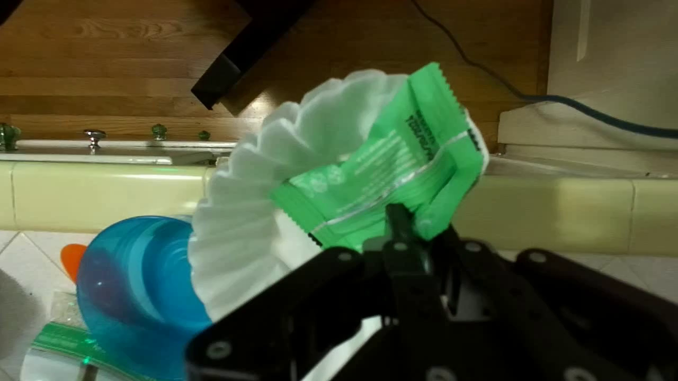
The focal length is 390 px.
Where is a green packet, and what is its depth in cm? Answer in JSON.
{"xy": [417, 163], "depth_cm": 15.8}
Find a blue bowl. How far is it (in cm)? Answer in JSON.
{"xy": [142, 308], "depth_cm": 30.8}
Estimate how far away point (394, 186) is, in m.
0.164
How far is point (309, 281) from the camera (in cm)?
10.8
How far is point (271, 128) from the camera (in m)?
0.168
